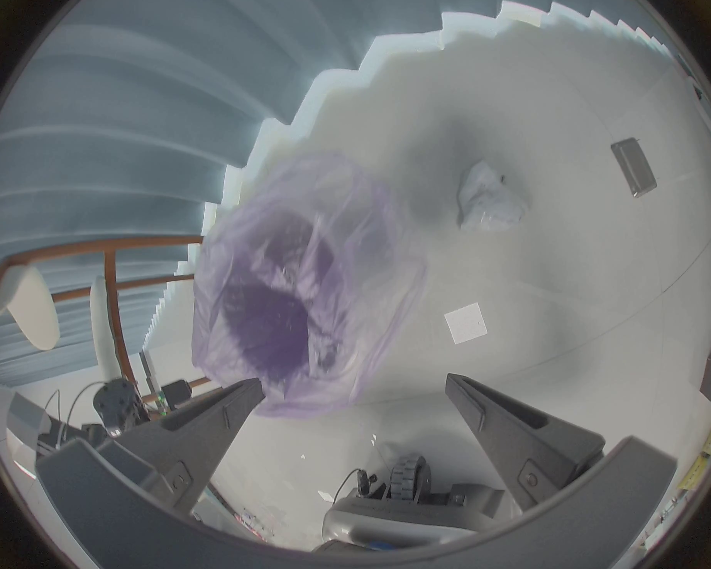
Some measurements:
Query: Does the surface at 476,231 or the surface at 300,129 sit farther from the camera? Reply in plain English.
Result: That's the surface at 300,129.
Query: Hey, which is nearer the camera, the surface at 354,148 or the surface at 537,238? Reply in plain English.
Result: The surface at 537,238 is closer to the camera.
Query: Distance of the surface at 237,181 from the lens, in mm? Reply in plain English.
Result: About 580 millimeters.
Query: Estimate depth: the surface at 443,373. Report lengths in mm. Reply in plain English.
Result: That's 362 millimeters.
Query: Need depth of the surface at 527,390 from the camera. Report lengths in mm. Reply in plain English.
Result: 284 millimeters from the camera.
